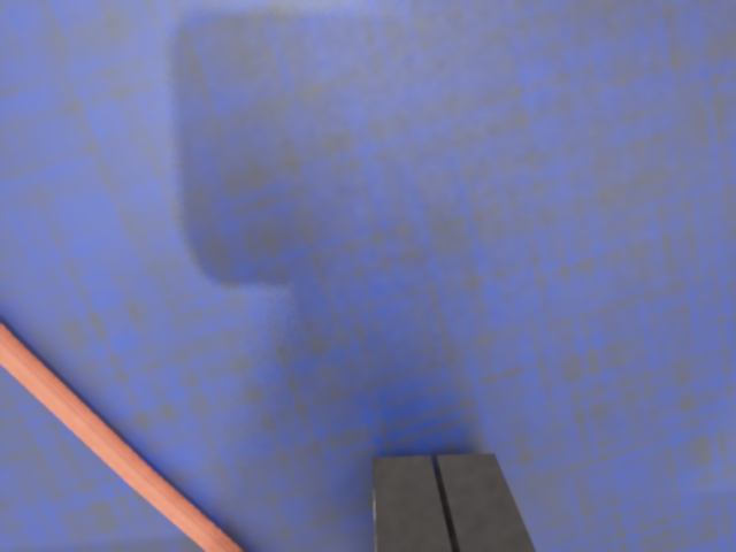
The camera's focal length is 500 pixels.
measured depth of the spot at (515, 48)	6 centimeters
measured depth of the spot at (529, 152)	7 centimeters
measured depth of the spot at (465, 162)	7 centimeters
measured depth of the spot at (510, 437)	8 centimeters
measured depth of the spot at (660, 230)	7 centimeters
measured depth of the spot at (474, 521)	6 centimeters
